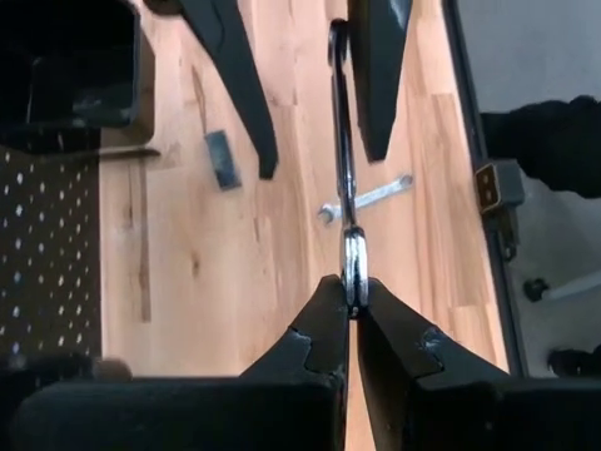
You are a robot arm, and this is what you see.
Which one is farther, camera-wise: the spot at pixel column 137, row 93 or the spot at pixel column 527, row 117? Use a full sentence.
Looking at the spot at pixel column 137, row 93 and the spot at pixel column 527, row 117, the one further back is the spot at pixel column 527, row 117.
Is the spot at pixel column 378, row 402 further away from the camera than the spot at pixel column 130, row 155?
no
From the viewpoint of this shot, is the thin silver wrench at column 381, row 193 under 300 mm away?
no
